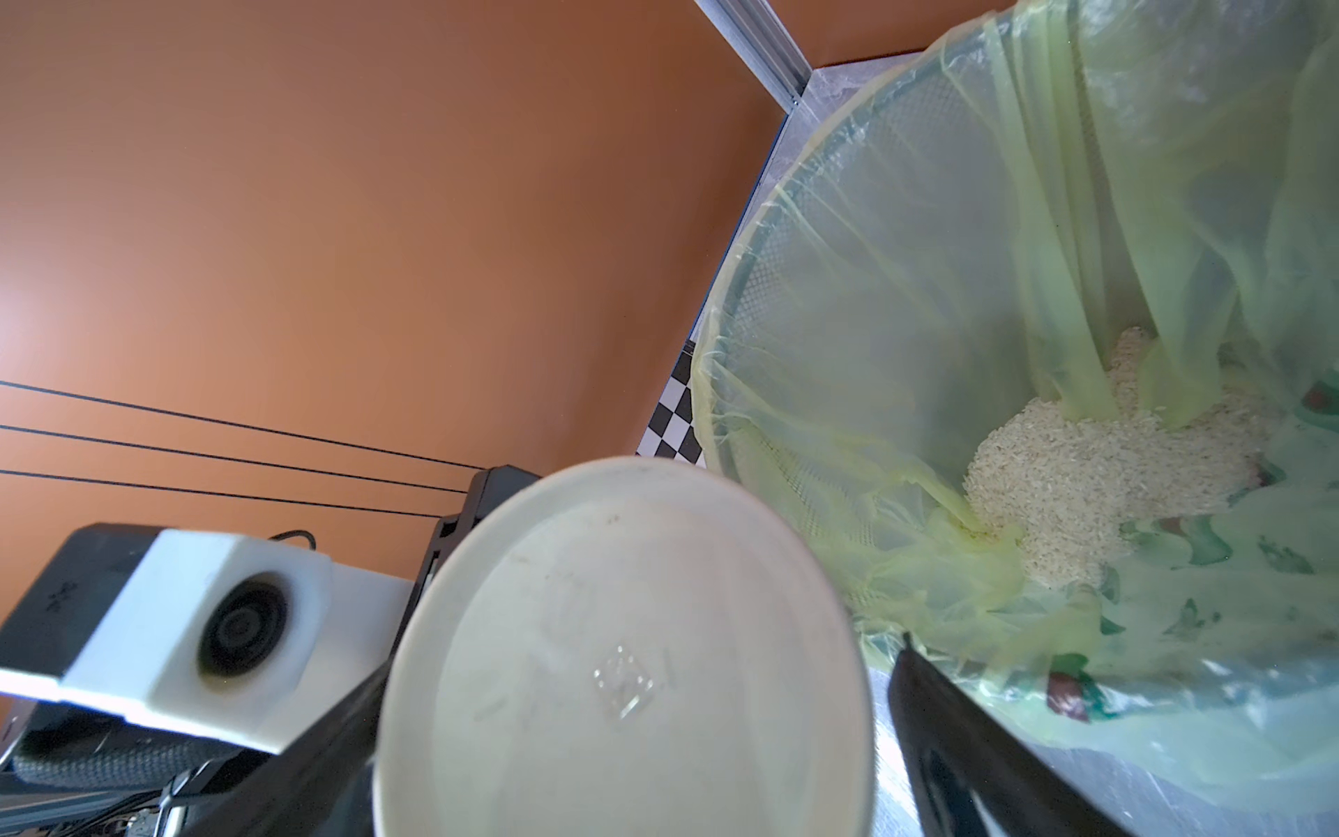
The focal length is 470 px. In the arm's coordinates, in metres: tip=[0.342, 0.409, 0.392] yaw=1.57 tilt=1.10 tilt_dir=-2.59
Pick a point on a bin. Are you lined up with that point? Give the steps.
Bin: pixel (905, 254)
Spot straight below the gripper: (658, 676)
Error right in the picture ≈ 0.020 m
Error up in the picture ≈ 0.187 m
Picture right, in the arm's axes = (cos(yaw), sin(yaw)) = (cos(1.57), sin(1.57)) = (0.001, 1.000)
Picture up, in the arm's axes = (-sin(yaw), cos(yaw)) = (-1.000, 0.001)
Move = error right × picture right + error up × picture up = 0.020 × (0.001, 1.000) + 0.187 × (-1.000, 0.001) = (-0.187, 0.020) m
Target = tip + move = (0.342, 0.409) + (-0.187, 0.020) = (0.155, 0.429) m
Length of the move = √((-0.187)² + 0.020²) = 0.188 m
Lined up (within 0.02 m)? 0.188 ≥ 0.02, so no
